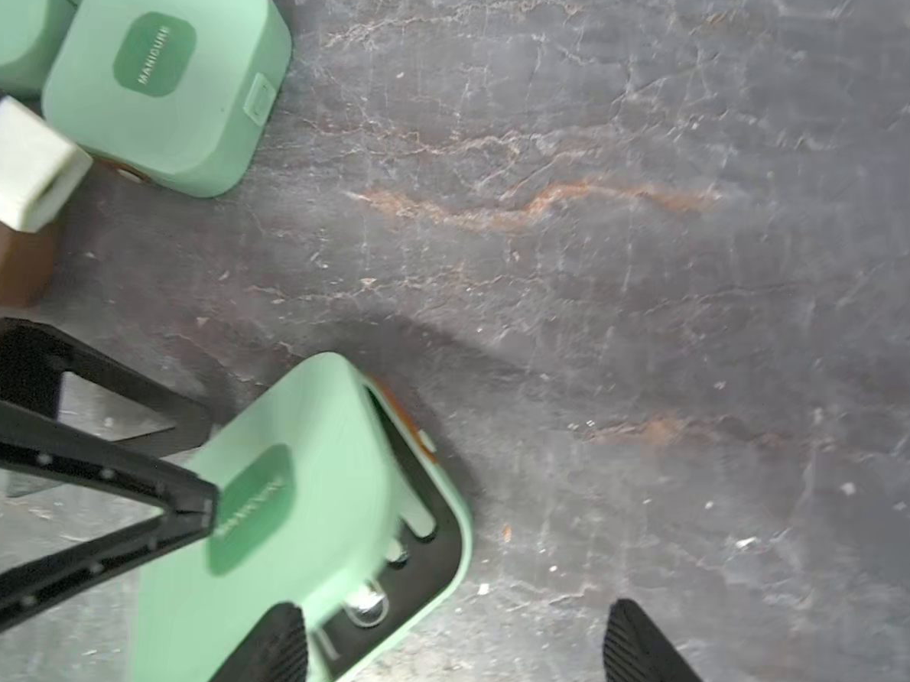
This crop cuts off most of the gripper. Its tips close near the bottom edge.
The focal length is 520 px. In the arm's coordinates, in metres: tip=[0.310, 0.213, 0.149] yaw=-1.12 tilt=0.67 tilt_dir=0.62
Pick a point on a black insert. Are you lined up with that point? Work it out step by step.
Black insert: pixel (437, 543)
Where the gripper would land if lowered vertically: (501, 538)
Offset right in the image: about -0.027 m
Offset up in the image: about -0.001 m
Image right, in the arm's axes = (cos(yaw), sin(yaw)) = (cos(-1.12), sin(-1.12)) = (0.436, -0.900)
Image up, in the arm's axes = (-sin(yaw), cos(yaw)) = (0.900, 0.436)
Move = offset right * image right + offset up * image up = -0.027 * (0.436, -0.900) + (-0.001) * (0.900, 0.436) = (-0.013, 0.024) m
New position = tip + move = (0.310, 0.213) + (-0.013, 0.024) = (0.297, 0.237) m
Length of the move = sqrt((-0.013)^2 + 0.024^2) = 0.027 m
Lined up (within 0.02 m)? 0.027 >= 0.02, so no
